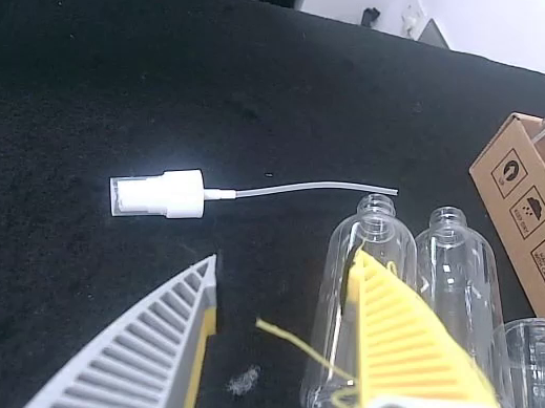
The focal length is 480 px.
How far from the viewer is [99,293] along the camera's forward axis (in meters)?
0.198

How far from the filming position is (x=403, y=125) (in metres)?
0.339

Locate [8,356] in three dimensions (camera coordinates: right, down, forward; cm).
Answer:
(-9.5, 5.5, 17.4)

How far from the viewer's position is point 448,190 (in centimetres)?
30.6

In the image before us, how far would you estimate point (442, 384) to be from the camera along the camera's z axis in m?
0.089

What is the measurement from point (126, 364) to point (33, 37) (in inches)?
10.50

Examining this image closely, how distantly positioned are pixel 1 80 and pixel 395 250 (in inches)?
8.80

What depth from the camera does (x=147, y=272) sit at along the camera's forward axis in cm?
21.0

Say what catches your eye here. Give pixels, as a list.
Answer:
- bottles (337, 310)

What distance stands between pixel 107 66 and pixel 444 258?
22.1cm

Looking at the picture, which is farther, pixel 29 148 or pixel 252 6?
pixel 252 6

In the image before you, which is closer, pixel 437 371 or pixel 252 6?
pixel 437 371

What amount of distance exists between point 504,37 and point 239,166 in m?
1.188

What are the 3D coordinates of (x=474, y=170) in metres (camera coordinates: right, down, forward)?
(0.136, -0.023, 0.323)

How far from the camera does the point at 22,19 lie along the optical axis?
0.298 metres

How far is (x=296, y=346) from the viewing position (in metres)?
0.207

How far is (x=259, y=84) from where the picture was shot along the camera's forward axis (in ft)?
1.061

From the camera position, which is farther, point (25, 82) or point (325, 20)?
point (325, 20)
